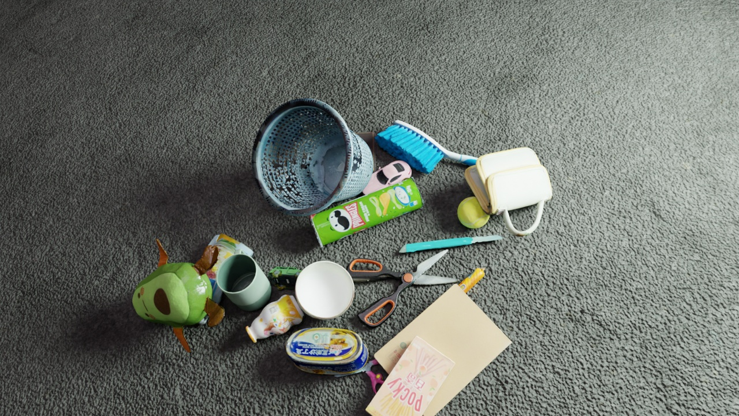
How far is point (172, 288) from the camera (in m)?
0.976
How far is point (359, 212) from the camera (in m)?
1.081
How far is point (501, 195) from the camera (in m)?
1.032
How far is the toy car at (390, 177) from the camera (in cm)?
117.6
